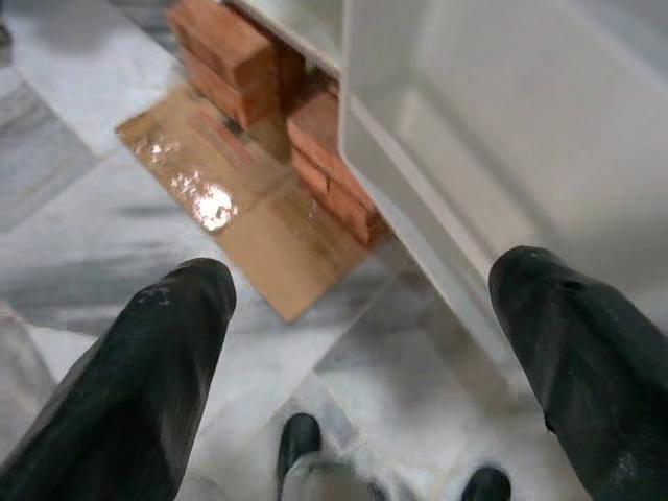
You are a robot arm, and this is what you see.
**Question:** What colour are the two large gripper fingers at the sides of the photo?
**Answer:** The gripper fingers are black.

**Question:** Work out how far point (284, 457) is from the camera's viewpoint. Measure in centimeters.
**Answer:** 63.3 centimeters

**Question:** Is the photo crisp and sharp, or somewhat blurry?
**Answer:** The photo is somewhat blurry, with soft detail.

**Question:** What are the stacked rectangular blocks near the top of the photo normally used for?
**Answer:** They are normally used for building things such as walls.

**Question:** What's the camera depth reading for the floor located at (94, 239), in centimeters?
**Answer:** 79.8 centimeters

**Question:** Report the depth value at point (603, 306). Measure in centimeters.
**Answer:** 6.8 centimeters

